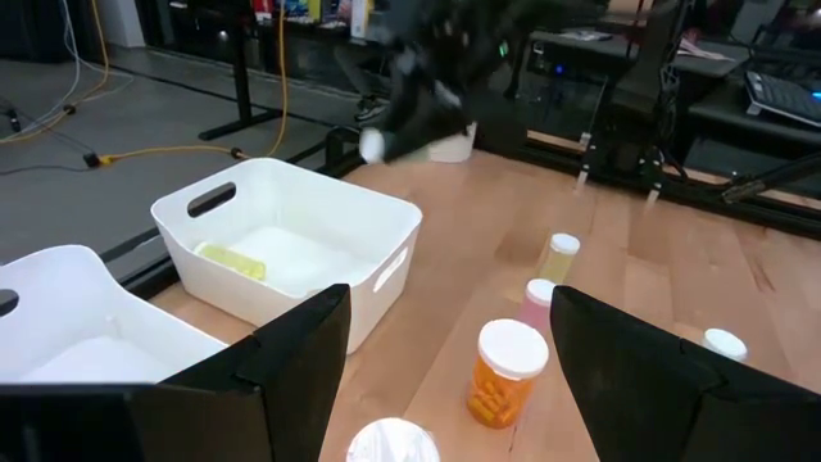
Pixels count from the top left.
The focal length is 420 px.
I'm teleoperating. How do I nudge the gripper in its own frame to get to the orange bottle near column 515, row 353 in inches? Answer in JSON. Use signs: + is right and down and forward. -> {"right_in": 2.0, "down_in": 4.0, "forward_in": 4.8}
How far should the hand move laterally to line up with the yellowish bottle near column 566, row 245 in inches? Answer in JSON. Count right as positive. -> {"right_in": 5.1}
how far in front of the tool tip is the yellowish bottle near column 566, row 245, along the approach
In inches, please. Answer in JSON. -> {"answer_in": 10.2}
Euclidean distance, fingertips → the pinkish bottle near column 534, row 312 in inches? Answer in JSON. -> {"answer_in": 9.1}
